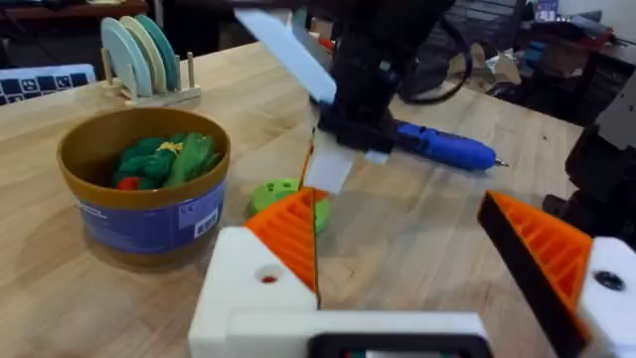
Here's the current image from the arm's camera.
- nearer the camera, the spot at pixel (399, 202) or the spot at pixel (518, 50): The spot at pixel (399, 202).
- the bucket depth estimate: 27.8 centimeters.
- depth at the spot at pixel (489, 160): 55.2 centimeters.
